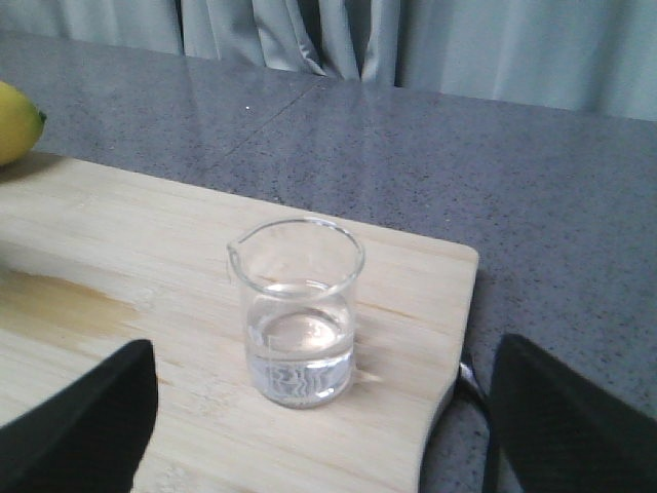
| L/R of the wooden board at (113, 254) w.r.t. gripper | Left. |
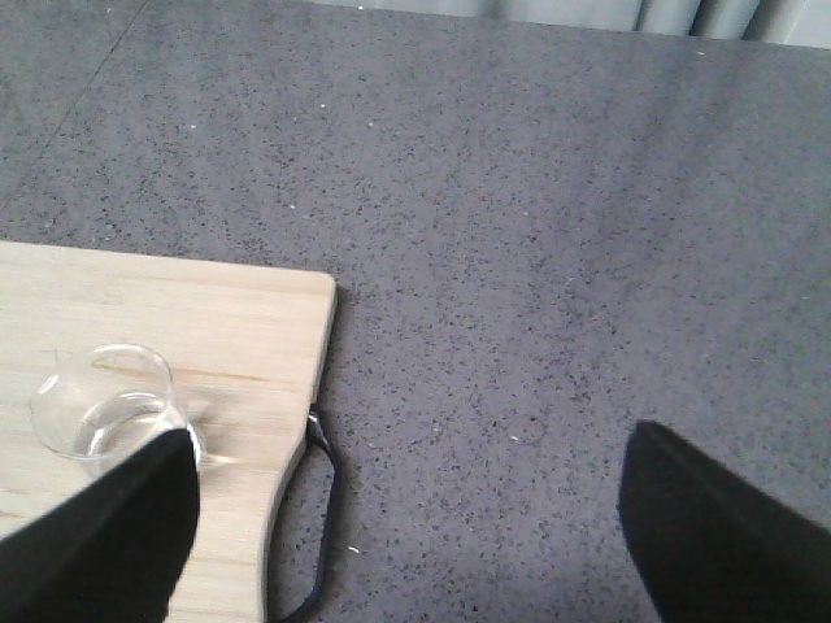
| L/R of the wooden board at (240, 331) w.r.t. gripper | Left. |
